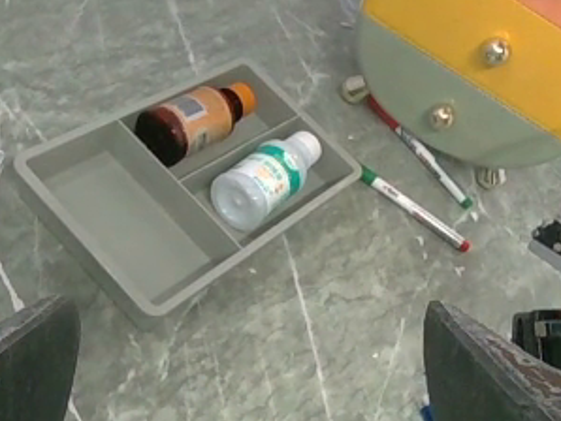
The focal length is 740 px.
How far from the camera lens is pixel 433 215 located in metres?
0.64

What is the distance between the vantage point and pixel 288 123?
61.0 cm

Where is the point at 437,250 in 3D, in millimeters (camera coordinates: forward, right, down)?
(626, 133, 35)

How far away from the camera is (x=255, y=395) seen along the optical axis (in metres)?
0.48

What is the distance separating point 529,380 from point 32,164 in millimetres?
438

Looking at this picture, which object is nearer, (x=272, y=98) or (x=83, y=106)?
(x=83, y=106)

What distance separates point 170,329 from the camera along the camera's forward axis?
1.585ft

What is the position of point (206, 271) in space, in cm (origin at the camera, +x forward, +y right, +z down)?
(52.1, -5.2, 4.3)

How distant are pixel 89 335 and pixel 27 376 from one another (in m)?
0.35

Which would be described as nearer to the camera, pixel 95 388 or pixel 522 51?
pixel 95 388

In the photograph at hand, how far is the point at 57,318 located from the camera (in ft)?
0.46

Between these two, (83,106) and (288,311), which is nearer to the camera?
(288,311)

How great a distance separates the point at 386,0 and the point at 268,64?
13.2 centimetres

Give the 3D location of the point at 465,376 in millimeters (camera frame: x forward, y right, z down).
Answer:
(117, 30, 27)

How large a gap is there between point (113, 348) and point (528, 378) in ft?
1.28

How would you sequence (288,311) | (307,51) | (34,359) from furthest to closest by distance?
(307,51) → (288,311) → (34,359)

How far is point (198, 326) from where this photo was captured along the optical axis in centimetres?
49.3

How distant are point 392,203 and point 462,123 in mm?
94

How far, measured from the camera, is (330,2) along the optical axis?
793 millimetres

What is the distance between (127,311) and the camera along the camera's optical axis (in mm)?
471

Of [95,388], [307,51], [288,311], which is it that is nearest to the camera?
[95,388]

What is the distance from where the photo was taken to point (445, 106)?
0.64 meters
